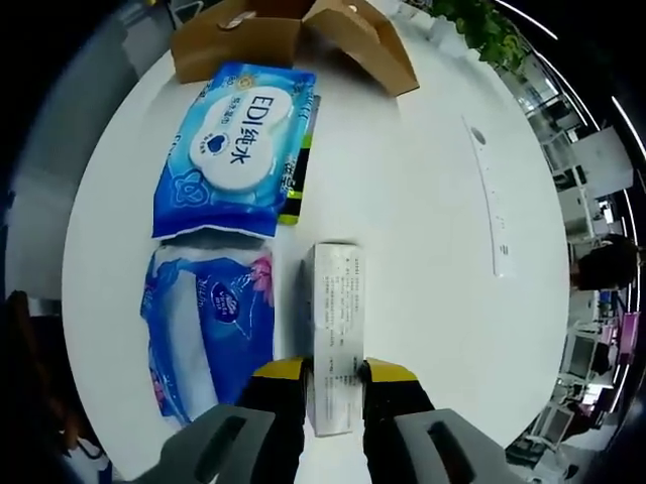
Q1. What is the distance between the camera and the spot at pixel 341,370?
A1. 0.098 metres

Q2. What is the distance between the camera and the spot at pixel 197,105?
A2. 0.128 metres

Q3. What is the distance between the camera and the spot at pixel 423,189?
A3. 0.211 metres

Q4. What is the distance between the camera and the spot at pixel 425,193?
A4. 0.211 metres

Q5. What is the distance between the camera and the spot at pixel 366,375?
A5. 0.090 metres

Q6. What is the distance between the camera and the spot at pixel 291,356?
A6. 0.156 metres

